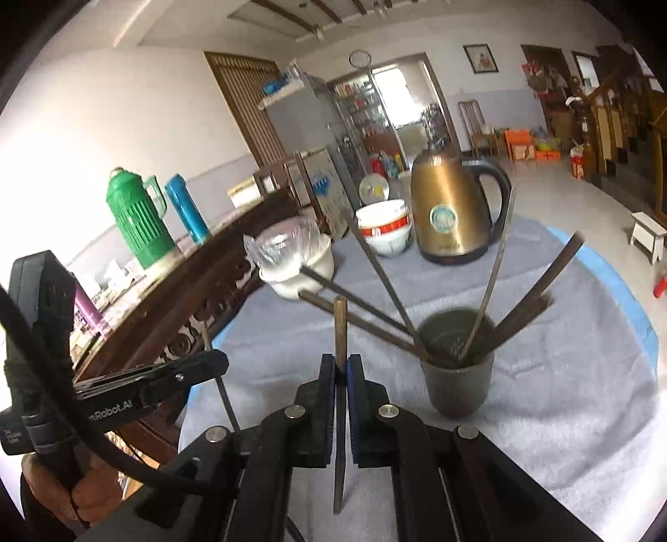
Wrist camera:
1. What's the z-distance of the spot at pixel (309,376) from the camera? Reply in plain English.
0.381 m from the camera.
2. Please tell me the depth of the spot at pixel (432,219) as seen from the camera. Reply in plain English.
About 0.427 m from the camera.
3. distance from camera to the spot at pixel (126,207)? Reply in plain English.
That's 0.465 m.
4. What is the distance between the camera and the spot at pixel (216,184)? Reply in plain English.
Close to 1.811 m.
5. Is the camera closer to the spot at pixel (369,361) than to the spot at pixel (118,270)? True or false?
True.
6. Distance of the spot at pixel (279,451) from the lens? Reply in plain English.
That's 0.062 m.
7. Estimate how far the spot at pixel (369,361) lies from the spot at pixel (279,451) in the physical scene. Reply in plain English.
~0.310 m
